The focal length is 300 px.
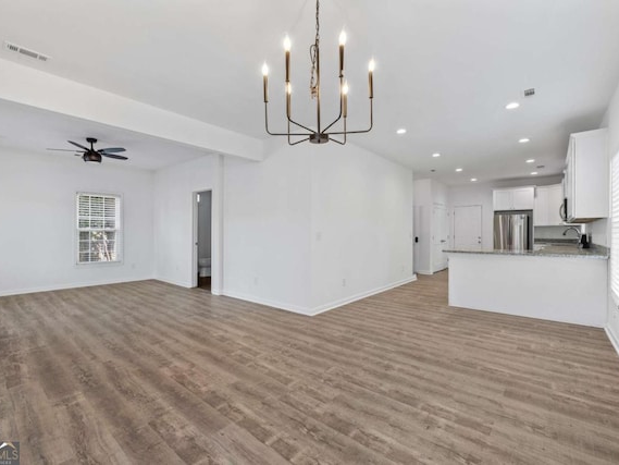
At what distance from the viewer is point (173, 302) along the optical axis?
523 centimetres

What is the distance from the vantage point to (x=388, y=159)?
6496 millimetres

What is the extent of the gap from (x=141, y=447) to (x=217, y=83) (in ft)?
10.4

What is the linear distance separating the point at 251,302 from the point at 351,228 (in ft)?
7.29

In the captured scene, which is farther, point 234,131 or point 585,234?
point 585,234

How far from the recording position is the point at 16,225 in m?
5.74

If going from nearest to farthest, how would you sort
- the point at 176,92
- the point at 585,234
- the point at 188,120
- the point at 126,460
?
the point at 126,460, the point at 176,92, the point at 188,120, the point at 585,234

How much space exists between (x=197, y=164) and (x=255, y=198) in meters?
2.11

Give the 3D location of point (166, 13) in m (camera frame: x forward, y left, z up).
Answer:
(2.10, 1.03, 1.58)

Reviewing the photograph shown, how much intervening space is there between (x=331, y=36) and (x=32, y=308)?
599 cm

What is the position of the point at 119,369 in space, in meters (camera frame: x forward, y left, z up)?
(2.70, 1.78, -1.28)

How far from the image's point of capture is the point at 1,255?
5558 millimetres

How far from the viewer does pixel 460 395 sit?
2346mm

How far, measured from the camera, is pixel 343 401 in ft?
7.38

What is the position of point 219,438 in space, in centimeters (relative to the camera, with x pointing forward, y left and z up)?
(184, 57, -129)

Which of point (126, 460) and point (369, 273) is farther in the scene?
point (369, 273)

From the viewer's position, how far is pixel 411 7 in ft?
6.83

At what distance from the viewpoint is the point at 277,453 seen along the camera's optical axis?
67.8 inches

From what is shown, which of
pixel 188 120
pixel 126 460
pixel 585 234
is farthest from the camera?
pixel 585 234

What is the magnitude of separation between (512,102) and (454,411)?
354 centimetres

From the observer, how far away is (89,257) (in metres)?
6.77

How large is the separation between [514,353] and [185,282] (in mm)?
6127
